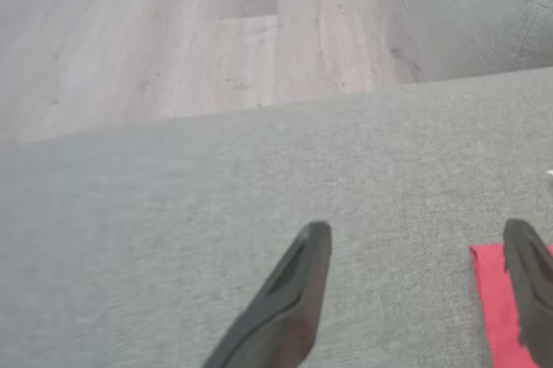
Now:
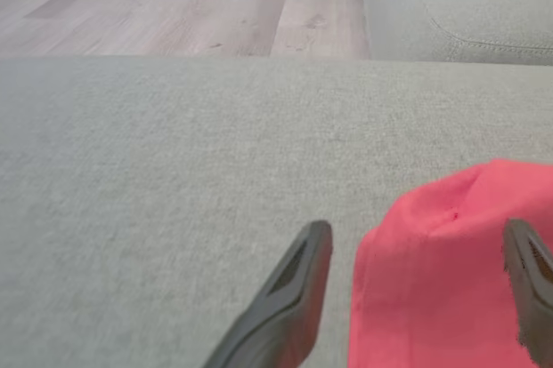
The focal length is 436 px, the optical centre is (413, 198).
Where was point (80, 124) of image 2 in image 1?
[143, 326]
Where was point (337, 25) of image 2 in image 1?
out of view
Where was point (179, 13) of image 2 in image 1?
out of view
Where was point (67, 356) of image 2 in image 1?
out of view
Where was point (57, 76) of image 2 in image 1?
[83, 209]
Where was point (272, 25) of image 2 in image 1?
out of view
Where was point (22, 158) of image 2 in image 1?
out of view
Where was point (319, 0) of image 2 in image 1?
out of view
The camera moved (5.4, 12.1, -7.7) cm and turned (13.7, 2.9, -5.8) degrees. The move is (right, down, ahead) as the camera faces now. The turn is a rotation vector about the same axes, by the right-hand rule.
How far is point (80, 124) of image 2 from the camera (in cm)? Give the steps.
In image 1: (143, 326)
Lens distortion: too large to triangulate
Depth by eye ≈ 23.2 cm
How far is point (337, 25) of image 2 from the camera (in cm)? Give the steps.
In image 1: out of view, so can't triangulate
Depth by eye ≈ 138.3 cm
